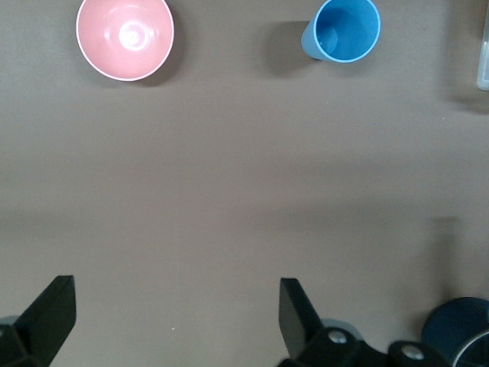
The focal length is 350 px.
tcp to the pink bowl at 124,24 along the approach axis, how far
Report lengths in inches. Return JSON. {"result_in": 15.0}
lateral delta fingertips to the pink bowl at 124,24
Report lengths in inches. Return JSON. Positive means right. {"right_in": -4.1}
